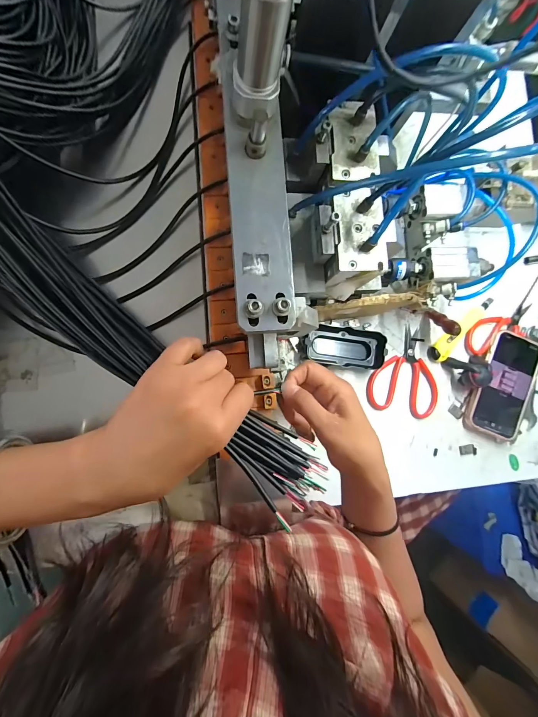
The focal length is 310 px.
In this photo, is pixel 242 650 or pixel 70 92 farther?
pixel 70 92

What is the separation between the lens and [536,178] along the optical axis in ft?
1.33

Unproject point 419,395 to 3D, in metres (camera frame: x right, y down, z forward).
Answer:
(0.214, 0.052, 0.448)

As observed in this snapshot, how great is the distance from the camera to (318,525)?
28.1cm

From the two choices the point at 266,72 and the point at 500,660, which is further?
the point at 500,660

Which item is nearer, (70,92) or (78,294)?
(78,294)

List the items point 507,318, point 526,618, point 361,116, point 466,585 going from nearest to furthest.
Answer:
point 361,116, point 507,318, point 526,618, point 466,585

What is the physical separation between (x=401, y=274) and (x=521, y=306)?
0.903 ft

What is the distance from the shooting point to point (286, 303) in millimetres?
205

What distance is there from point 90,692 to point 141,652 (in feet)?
0.08

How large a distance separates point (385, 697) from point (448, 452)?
35.5 centimetres

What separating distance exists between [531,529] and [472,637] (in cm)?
40.1

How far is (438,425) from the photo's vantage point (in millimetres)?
453

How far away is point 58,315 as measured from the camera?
203 millimetres

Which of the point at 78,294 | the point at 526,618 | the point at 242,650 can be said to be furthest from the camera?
the point at 526,618

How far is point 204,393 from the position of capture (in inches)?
7.54

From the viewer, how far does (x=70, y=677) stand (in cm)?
14.3

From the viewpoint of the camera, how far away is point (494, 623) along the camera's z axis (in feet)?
2.84

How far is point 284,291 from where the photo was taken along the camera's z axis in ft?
0.70

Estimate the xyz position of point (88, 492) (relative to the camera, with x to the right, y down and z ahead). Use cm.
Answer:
(-10.3, 7.6, 17.5)

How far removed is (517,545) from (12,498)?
3.693 feet

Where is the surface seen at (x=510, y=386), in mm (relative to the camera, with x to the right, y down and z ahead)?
(348, 40, 457)

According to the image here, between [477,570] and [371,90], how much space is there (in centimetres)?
121.0
